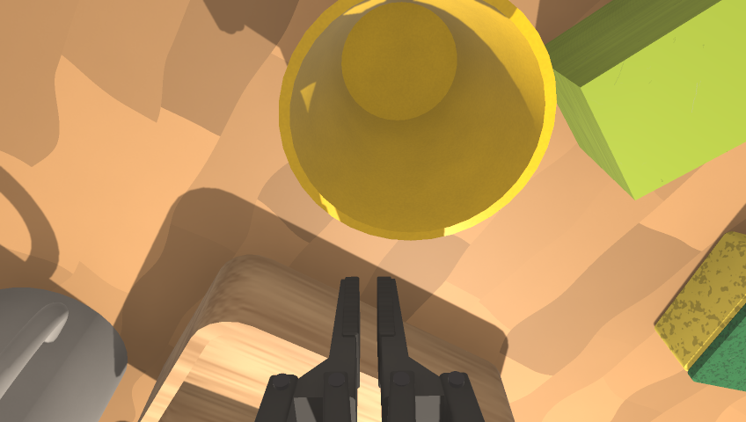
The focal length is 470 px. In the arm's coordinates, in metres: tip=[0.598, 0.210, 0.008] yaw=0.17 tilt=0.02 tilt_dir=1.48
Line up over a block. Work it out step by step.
Block: pixel (654, 86)
Going straight down, the gripper lands at: (366, 216)
Error right in the picture ≈ 0.092 m
Error up in the picture ≈ 0.076 m
Picture right, in the arm's axes = (cos(yaw), sin(yaw)) = (cos(0.17), sin(0.17)) = (0.986, 0.169)
Picture up, in the arm's axes = (-sin(yaw), cos(yaw)) = (-0.169, 0.986)
Move = error right × picture right + error up × picture up = 0.092 × (0.986, 0.169) + 0.076 × (-0.169, 0.986) = (0.078, 0.090) m
Goal = tip + move = (0.598, 0.210) + (0.078, 0.090) = (0.676, 0.300) m
Length of the move = √(0.078² + 0.090²) = 0.119 m
Lined up to begin with (within 0.02 m)? 0.119 ≥ 0.02, so no
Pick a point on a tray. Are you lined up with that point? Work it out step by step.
Tray: pixel (292, 329)
Going straight down, the gripper lands at: (366, 216)
Error right in the picture ≈ -0.034 m
Error up in the picture ≈ -0.035 m
Picture right, in the arm's axes = (cos(yaw), sin(yaw)) = (cos(0.17), sin(0.17)) = (0.986, 0.169)
Picture up, in the arm's axes = (-sin(yaw), cos(yaw)) = (-0.169, 0.986)
Move = error right × picture right + error up × picture up = -0.034 × (0.986, 0.169) + (-0.035) × (-0.169, 0.986) = (-0.028, -0.040) m
Goal = tip + move = (0.598, 0.210) + (-0.028, -0.040) = (0.570, 0.170) m
Length of the move = √((-0.028)² + (-0.040)²) = 0.049 m
Lined up (within 0.02 m)? 0.049 ≥ 0.02, so no
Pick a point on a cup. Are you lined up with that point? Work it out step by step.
Cup: pixel (417, 112)
Going straight down, the gripper lands at: (366, 216)
Error right in the picture ≈ 0.022 m
Error up in the picture ≈ 0.053 m
Picture right, in the arm's axes = (cos(yaw), sin(yaw)) = (cos(0.17), sin(0.17)) = (0.986, 0.169)
Picture up, in the arm's axes = (-sin(yaw), cos(yaw)) = (-0.169, 0.986)
Move = error right × picture right + error up × picture up = 0.022 × (0.986, 0.169) + 0.053 × (-0.169, 0.986) = (0.013, 0.056) m
Goal = tip + move = (0.598, 0.210) + (0.013, 0.056) = (0.611, 0.266) m
Length of the move = √(0.013² + 0.056²) = 0.057 m
Lined up (within 0.02 m)? 0.057 ≥ 0.02, so no
